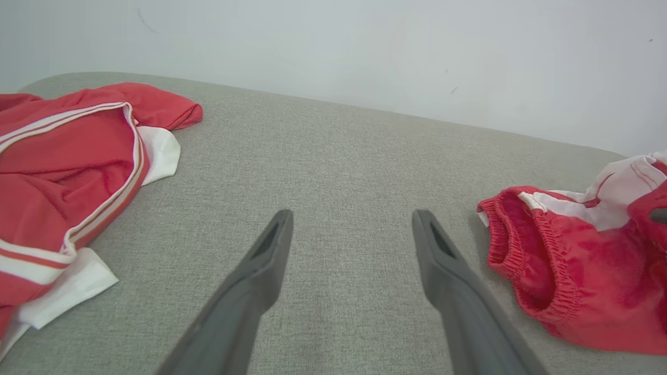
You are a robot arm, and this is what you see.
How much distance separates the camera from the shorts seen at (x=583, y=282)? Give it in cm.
20.2
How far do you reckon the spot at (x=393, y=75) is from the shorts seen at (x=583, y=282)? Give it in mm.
476
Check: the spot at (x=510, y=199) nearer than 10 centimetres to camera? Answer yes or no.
no
